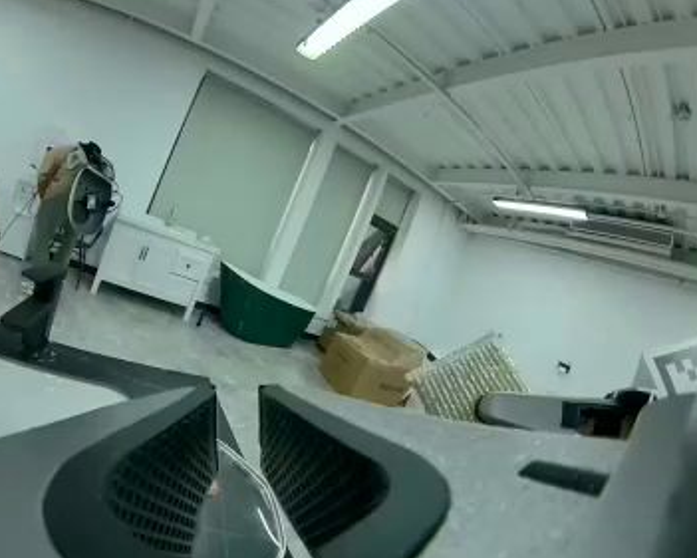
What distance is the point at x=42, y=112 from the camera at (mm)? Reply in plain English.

The point at x=42, y=112 has a depth from the camera of 1608 mm.

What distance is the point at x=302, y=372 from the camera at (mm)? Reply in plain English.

The point at x=302, y=372 has a depth from the camera of 3067 mm.

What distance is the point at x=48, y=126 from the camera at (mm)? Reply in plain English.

The point at x=48, y=126 has a depth from the camera of 1693 mm.

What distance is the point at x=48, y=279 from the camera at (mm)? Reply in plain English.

The point at x=48, y=279 has a depth from the camera of 328 mm.

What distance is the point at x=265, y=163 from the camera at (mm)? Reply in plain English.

The point at x=265, y=163 has a depth from the camera of 3364 mm.

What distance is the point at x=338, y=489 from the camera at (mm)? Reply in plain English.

The point at x=338, y=489 has a depth from the camera of 79 mm.

